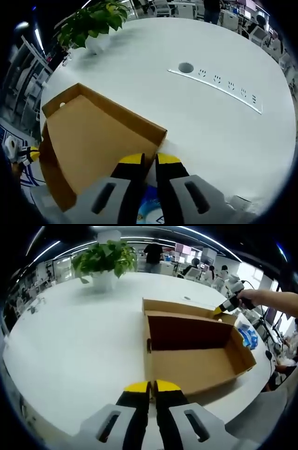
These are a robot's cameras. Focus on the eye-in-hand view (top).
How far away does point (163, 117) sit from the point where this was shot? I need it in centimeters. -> Approximately 18.9 centimeters.
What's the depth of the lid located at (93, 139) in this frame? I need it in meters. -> Approximately 0.170 meters.
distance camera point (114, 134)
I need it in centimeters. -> Approximately 17.6 centimeters.
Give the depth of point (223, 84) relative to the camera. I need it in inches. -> Approximately 7.2 inches.
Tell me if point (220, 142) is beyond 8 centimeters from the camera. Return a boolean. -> True
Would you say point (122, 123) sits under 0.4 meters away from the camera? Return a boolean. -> True
